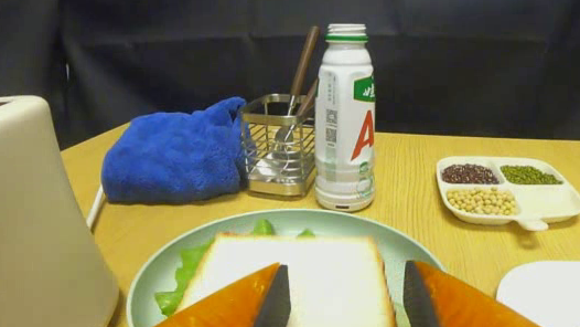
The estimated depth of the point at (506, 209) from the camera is 31.0cm.
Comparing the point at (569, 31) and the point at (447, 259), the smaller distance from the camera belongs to the point at (447, 259).
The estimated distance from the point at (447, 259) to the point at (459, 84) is 48.9cm.
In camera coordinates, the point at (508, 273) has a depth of 22.7cm.
